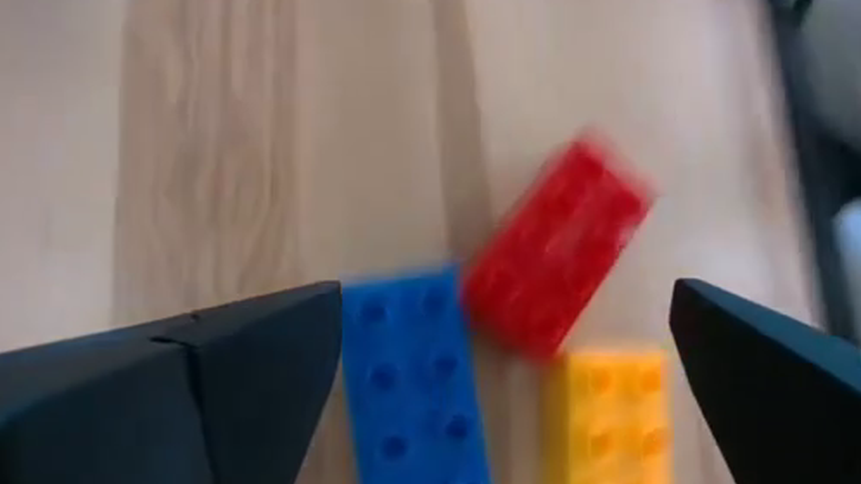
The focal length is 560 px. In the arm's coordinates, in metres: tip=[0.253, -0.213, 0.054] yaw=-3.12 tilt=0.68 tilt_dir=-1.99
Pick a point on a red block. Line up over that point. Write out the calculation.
Red block: at (557, 246)
Going straight down, the gripper lands at: (450, 318)
Error right in the picture ≈ 0.031 m
Error up in the picture ≈ 0.021 m
Picture right, in the arm's axes = (cos(yaw), sin(yaw)) = (cos(-3.12), sin(-3.12)) = (-1.000, -0.022)
Picture up, in the arm's axes = (-sin(yaw), cos(yaw)) = (0.022, -1.000)
Move = error right × picture right + error up × picture up = 0.031 × (-1.000, -0.022) + 0.021 × (0.022, -1.000) = (-0.031, -0.022) m
New position = tip + move = (0.253, -0.213) + (-0.031, -0.022) = (0.222, -0.235) m
Length of the move = √((-0.031)² + (-0.022)²) = 0.038 m
Lined up to begin with (within 0.02 m)? 0.038 ≥ 0.02, so no
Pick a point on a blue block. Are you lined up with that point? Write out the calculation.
Blue block: at (415, 394)
Going straight down, the gripper lands at: (450, 318)
Error right in the picture ≈ -0.008 m
Error up in the picture ≈ -0.019 m
Picture right, in the arm's axes = (cos(yaw), sin(yaw)) = (cos(-3.12), sin(-3.12)) = (-1.000, -0.022)
Picture up, in the arm's axes = (-sin(yaw), cos(yaw)) = (0.022, -1.000)
Move = error right × picture right + error up × picture up = -0.008 × (-1.000, -0.022) + (-0.019) × (0.022, -1.000) = (0.008, 0.019) m
New position = tip + move = (0.253, -0.213) + (0.008, 0.019) = (0.261, -0.194) m
Length of the move = √(0.008² + 0.019²) = 0.021 m
Lined up (within 0.02 m)? 0.021 ≥ 0.02, so no
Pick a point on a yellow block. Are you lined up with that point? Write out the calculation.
Yellow block: at (609, 429)
Going straight down, the gripper lands at: (450, 318)
Error right in the picture ≈ 0.044 m
Error up in the picture ≈ -0.028 m
Picture right, in the arm's axes = (cos(yaw), sin(yaw)) = (cos(-3.12), sin(-3.12)) = (-1.000, -0.022)
Picture up, in the arm's axes = (-sin(yaw), cos(yaw)) = (0.022, -1.000)
Move = error right × picture right + error up × picture up = 0.044 × (-1.000, -0.022) + (-0.028) × (0.022, -1.000) = (-0.045, 0.027) m
New position = tip + move = (0.253, -0.213) + (-0.045, 0.027) = (0.208, -0.186) m
Length of the move = √((-0.045)² + 0.027²) = 0.052 m
Lined up (within 0.02 m)? 0.052 ≥ 0.02, so no
